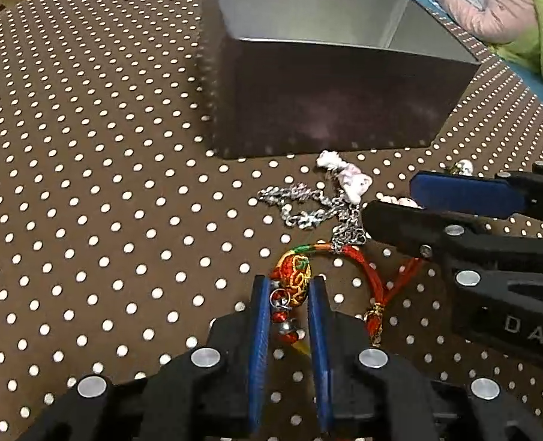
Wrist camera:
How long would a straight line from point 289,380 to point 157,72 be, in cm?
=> roughly 19 centimetres
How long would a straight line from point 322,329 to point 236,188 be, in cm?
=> roughly 10 centimetres
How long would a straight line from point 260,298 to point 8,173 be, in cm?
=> roughly 15 centimetres
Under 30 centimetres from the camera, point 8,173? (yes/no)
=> yes
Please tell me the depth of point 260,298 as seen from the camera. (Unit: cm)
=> It's about 11 centimetres away.
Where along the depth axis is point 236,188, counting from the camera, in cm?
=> Roughly 18 centimetres from the viewpoint.
